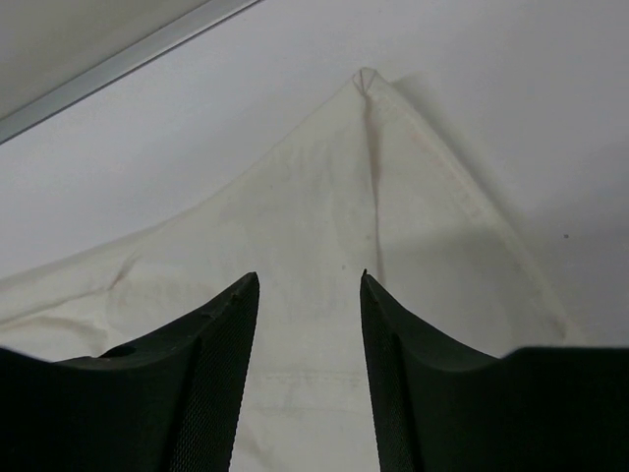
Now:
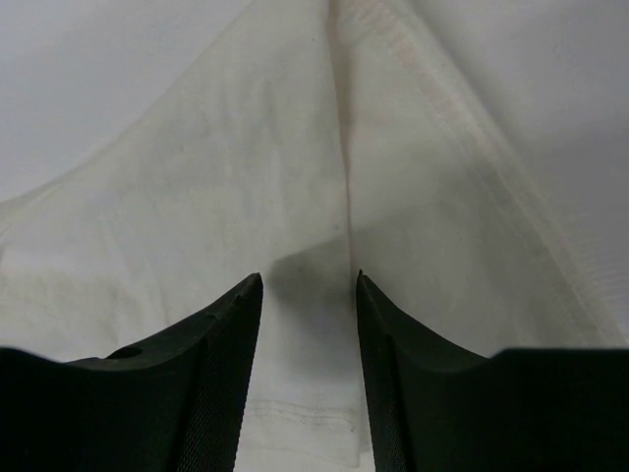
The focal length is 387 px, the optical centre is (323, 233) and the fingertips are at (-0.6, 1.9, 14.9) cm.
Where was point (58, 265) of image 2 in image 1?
[171, 273]
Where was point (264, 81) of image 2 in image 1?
[327, 146]
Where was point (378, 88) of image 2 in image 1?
[395, 151]
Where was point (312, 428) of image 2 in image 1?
[350, 388]
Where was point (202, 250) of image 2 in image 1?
[277, 257]
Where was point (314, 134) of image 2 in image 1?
[355, 178]
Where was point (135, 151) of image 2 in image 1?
[239, 191]
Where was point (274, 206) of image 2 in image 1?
[328, 225]
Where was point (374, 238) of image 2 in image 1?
[396, 250]
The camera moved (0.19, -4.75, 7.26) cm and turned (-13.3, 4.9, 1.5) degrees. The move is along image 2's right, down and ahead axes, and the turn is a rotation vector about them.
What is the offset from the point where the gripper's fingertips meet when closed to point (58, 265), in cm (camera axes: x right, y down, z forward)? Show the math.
In image 1: (171, 273)
Lens distortion: small
With the camera's turn undone = (171, 273) rotated by (13.3, -4.9, -1.5) degrees = (131, 187)
Parallax in y = 187 - 265 = -78 px
Pixels from centre = 187 - 233 = -46 px
Depth = (focal length * move down - pixels from centre * move ahead) / parallax = (387 * (-4.75) - (-46) * 7.26) / (-78) = (-1838.25 - (-333.96)) / (-78) = -1504.29 / (-78) = 19.3 cm
Right of the camera ~ -13.4 cm
Down from the camera ~ 1.7 cm
From the fingertips = (right, down, depth) - fingertips = (-13.4, 1.7, 19.3) - (-0.6, 1.9, 14.9) = (-12.8, -0.2, 4.4) cm
Between the fingers? no
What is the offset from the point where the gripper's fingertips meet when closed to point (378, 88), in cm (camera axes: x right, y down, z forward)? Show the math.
In image 1: (395, 151)
Lens distortion: small
With the camera's turn undone = (395, 151) rotated by (13.3, -4.9, -1.5) degrees = (362, 50)
Parallax in y = 50 - 88 = -38 px
Pixels from centre = 50 - 233 = -183 px
Depth = (focal length * move down - pixels from centre * move ahead) / parallax = (387 * (-4.75) - (-183) * 7.26) / (-38) = (-1838.25 - (-1328.58)) / (-38) = -509.67 / (-38) = 13.4 cm
Right of the camera = (x - centre x) * depth / focal length = (378 - 323) * 13.4 / 387 = 1.9 cm
Down from the camera = (y - centre y) * depth / focal length = (88 - 233) * 13.4 / 387 = -5.0 cm
From the fingertips = (right, down, depth) - fingertips = (1.9, -5.0, 13.4) - (-0.6, 1.9, 14.9) = (2.5, -6.9, -1.5) cm
Between the fingers? no
